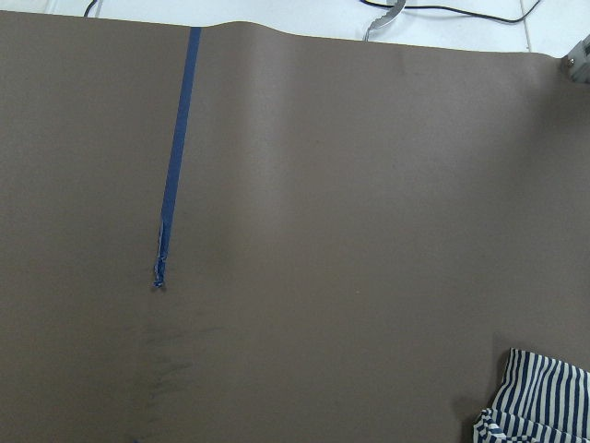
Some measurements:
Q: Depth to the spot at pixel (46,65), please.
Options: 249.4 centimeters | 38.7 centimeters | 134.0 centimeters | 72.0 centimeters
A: 38.7 centimeters
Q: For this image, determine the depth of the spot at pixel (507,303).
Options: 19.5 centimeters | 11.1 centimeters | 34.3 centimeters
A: 34.3 centimeters
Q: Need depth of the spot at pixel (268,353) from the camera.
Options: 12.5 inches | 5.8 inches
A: 12.5 inches
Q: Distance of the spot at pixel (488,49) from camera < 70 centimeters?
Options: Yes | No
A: Yes
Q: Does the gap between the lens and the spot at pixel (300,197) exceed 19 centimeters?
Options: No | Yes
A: Yes
